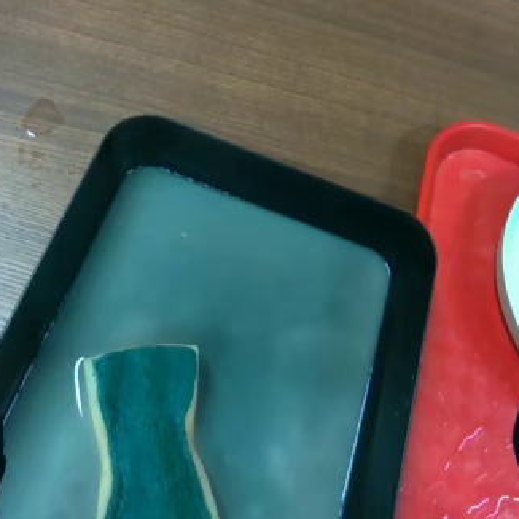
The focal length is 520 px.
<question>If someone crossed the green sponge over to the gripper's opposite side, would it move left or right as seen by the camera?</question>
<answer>right</answer>
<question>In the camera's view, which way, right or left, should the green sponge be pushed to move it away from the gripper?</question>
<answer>left</answer>
